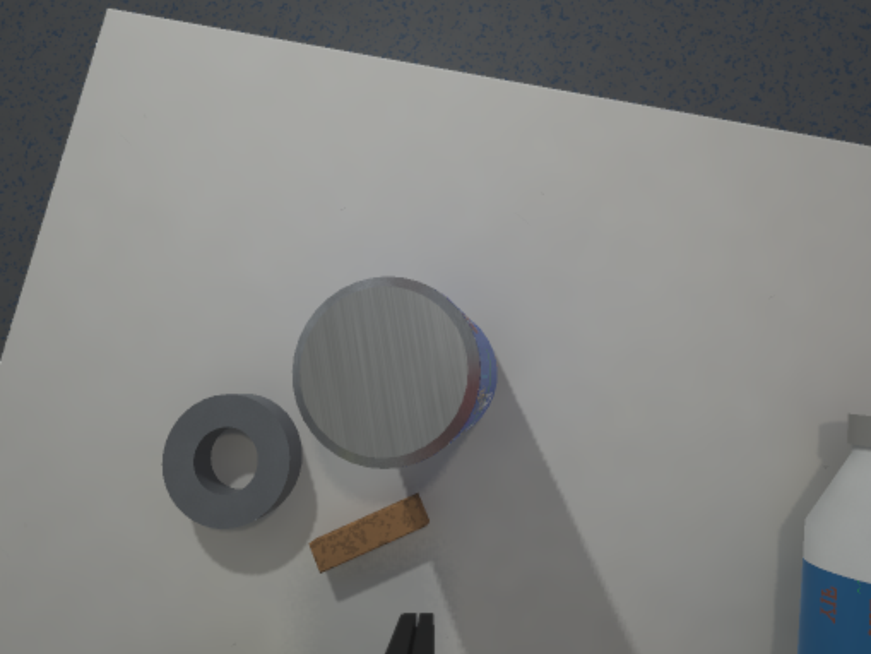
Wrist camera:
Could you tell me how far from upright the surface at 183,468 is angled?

89°

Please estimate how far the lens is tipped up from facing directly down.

9°

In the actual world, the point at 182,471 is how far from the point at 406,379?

17 cm

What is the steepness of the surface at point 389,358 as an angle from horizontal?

0°

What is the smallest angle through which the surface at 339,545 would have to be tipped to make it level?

0°

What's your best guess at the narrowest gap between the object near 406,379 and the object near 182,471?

4 cm

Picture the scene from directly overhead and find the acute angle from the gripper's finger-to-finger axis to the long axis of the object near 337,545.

23°

